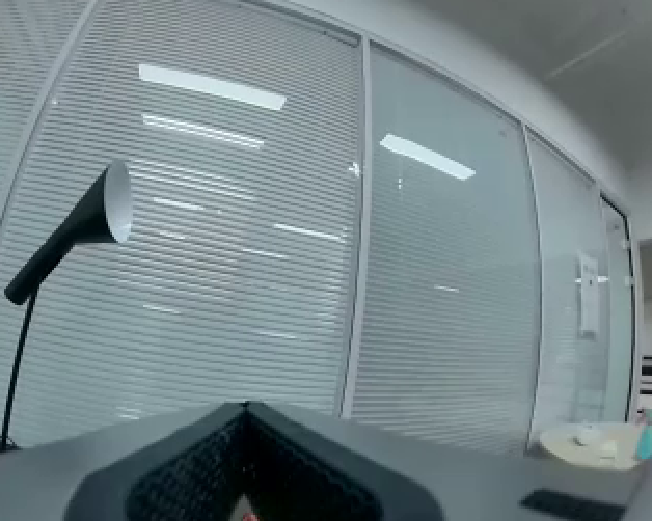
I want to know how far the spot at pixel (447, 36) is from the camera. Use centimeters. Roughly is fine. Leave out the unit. 150
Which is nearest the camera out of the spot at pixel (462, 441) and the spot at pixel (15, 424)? spot at pixel (15, 424)
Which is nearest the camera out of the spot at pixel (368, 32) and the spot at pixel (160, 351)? spot at pixel (160, 351)
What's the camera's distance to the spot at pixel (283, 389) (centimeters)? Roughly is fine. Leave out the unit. 84
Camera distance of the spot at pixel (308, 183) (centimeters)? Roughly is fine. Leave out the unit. 97
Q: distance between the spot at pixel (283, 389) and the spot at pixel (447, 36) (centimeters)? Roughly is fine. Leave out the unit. 187
